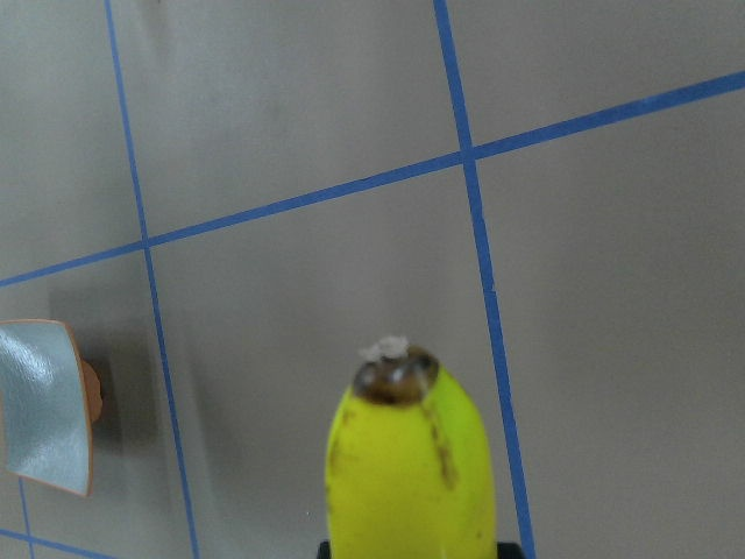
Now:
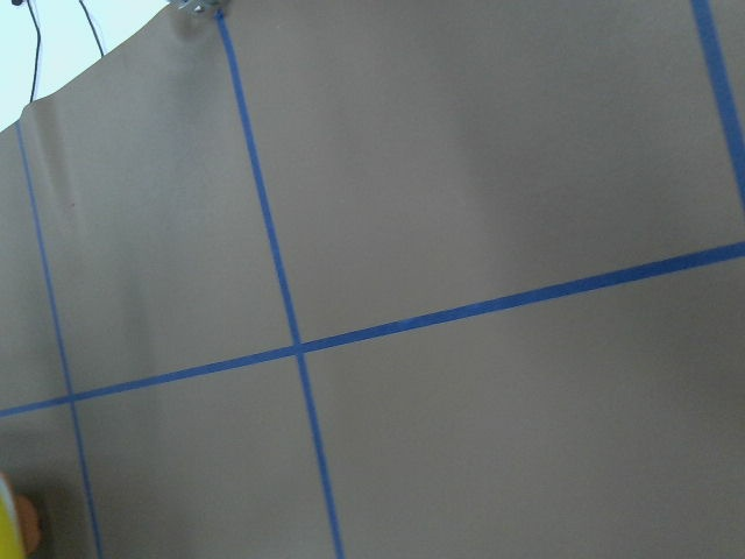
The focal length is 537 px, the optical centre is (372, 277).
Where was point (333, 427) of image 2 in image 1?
[509, 258]
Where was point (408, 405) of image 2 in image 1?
[634, 221]
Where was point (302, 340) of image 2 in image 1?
[473, 143]
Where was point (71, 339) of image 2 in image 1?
[150, 172]
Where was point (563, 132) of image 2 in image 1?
out of view
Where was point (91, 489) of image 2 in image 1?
[166, 350]
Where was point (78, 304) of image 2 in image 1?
[161, 127]
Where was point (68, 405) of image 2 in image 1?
[141, 252]
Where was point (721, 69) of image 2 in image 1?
out of view
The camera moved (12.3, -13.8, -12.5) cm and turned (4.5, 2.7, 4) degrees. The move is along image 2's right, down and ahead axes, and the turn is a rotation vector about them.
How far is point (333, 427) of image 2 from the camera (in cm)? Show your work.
Same point in image 1: (509, 258)
Lens distortion: small
With the camera's turn undone = (509, 258) rotated by (-4.5, -2.7, -4) degrees = (482, 292)
Parallax in x = 482 - 333 = 149 px
Pixels from centre = 482 - 372 = 110 px
Depth = (focal length * move right - pixels from centre * move ahead) / parallax = (537 * 12.3 - 110 * (-12.5)) / 149 = (6605.1 - (-1375)) / 149 = 7980.1 / 149 = 53.6 cm
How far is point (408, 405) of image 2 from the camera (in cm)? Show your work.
Same point in image 1: (634, 221)
Lens distortion: small
With the camera's turn undone = (634, 221) rotated by (-4.5, -2.7, -4) degrees = (599, 247)
Parallax in x = 599 - 408 = 191 px
Pixels from centre = 599 - 372 = 227 px
Depth = (focal length * move right - pixels from centre * move ahead) / parallax = (537 * 12.3 - 227 * (-12.5)) / 191 = (6605.1 - (-2837.5)) / 191 = 9442.6 / 191 = 49.4 cm
